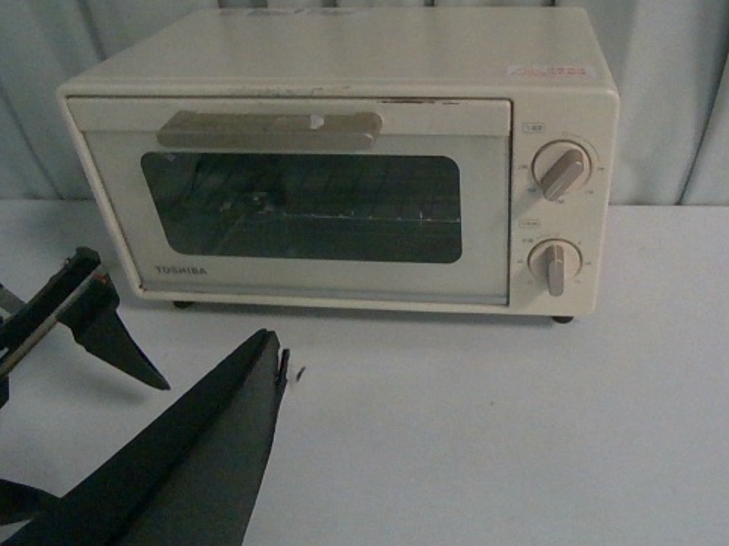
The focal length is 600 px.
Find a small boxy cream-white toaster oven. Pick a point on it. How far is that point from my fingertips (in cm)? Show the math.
Where the fingertips would meet: pixel (497, 334), depth ≈ 10.0 cm
Small boxy cream-white toaster oven: pixel (319, 150), depth ≈ 36.1 cm
Ahead = object depth - fingertip depth = 36.1 - 10.0 = 26.1 cm
Right of the fingertips ≈ -8.6 cm
Down from the fingertips ≈ -5.2 cm
Distance = √(ahead² + right² + down²) = √(26.1² + (-8.6)² + (-5.2)²) = 28.0 cm
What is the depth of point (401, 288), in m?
0.445
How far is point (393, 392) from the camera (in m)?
0.420
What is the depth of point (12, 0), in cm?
53.2
